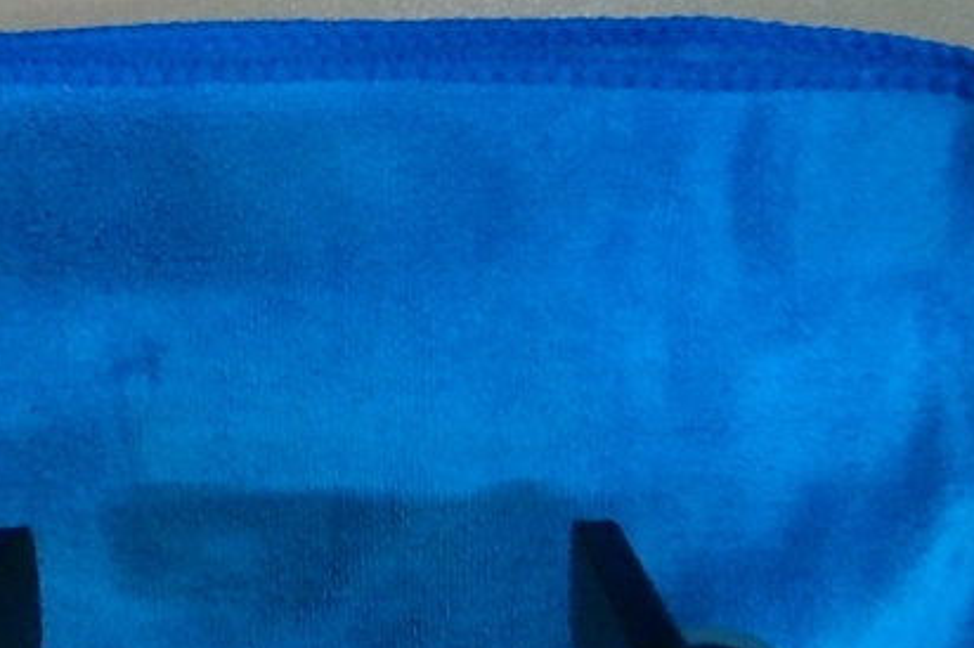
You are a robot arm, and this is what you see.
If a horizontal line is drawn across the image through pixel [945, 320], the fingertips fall below it.
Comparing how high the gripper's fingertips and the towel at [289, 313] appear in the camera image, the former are lower.
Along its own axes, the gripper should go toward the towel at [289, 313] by 0.002m to the left and 0.043m up.
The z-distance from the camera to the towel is 0.156m.
